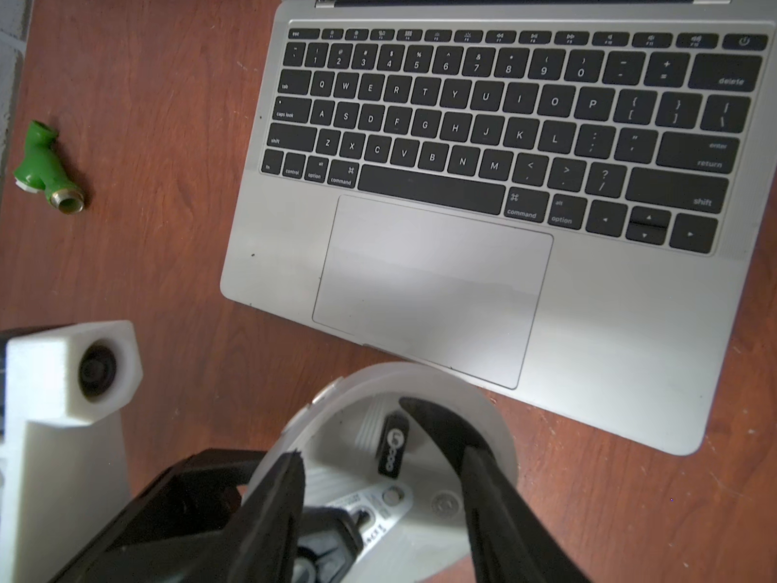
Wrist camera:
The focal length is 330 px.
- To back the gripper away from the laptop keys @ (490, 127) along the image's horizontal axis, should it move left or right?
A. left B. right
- A. left
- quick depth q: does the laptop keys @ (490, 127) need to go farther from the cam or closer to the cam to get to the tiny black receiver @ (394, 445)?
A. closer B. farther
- A. closer
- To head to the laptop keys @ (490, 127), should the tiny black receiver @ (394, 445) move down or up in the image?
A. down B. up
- B. up
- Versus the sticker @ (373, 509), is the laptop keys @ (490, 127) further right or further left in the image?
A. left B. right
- B. right
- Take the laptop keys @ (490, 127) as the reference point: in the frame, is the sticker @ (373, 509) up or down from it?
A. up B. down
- B. down
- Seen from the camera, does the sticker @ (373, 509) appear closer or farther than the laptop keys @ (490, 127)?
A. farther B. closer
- B. closer
